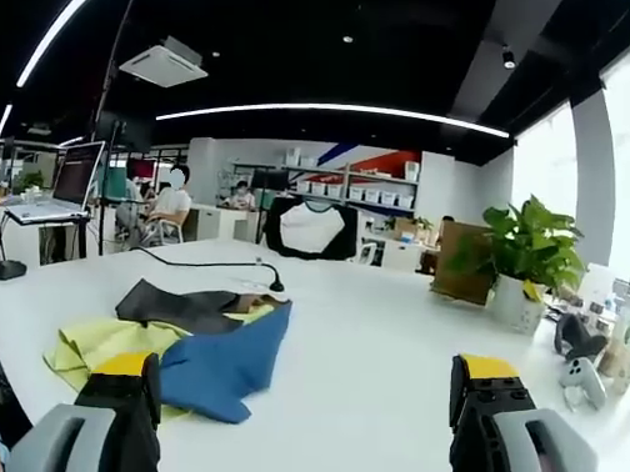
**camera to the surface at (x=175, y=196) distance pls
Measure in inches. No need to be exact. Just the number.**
96

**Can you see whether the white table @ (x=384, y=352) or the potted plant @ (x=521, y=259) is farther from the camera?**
potted plant

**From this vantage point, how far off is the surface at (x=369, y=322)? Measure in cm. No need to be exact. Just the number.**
52

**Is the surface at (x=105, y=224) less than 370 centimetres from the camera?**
Yes.

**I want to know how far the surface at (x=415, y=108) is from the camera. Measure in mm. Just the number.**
3766

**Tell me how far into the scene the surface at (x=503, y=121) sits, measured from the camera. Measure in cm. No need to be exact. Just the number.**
303

